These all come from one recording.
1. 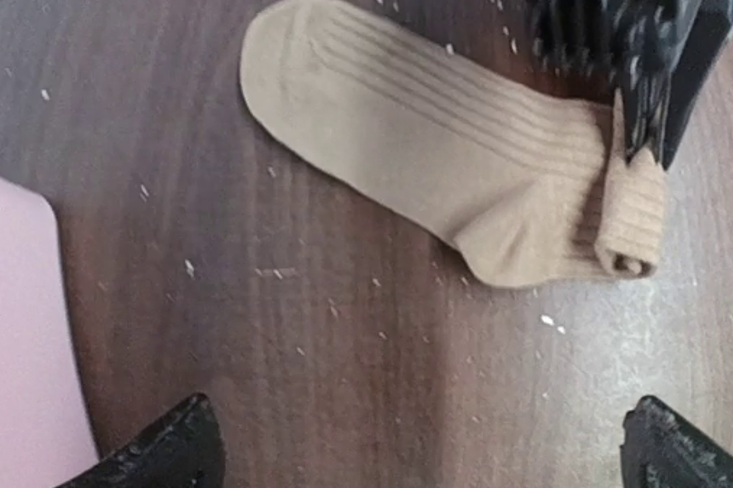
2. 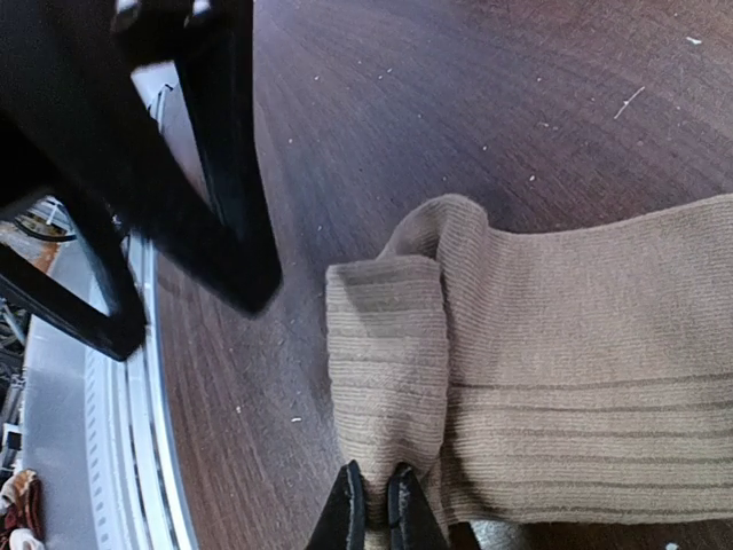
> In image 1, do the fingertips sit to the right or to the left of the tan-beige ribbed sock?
left
